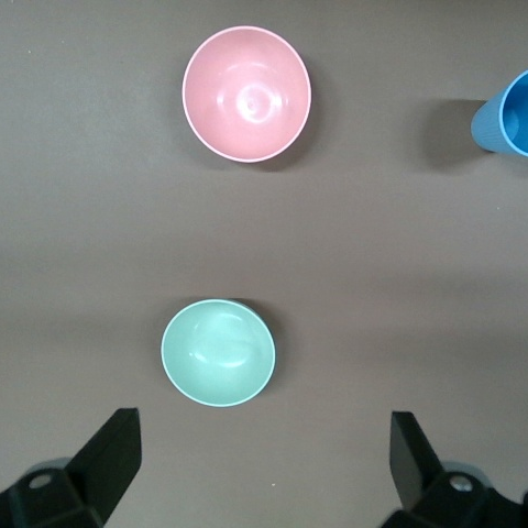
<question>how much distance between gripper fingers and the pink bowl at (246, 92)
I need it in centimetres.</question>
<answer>41.2 centimetres</answer>
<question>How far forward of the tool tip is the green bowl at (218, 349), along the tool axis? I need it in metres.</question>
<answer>0.383 metres</answer>
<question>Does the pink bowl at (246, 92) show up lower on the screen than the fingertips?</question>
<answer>no</answer>
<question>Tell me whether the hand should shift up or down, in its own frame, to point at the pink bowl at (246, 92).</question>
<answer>up</answer>
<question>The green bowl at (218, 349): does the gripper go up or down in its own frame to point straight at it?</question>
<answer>down</answer>
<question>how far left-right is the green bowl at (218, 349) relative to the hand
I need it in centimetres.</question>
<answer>8.9 centimetres left</answer>
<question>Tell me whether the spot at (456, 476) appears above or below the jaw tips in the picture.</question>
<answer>below</answer>
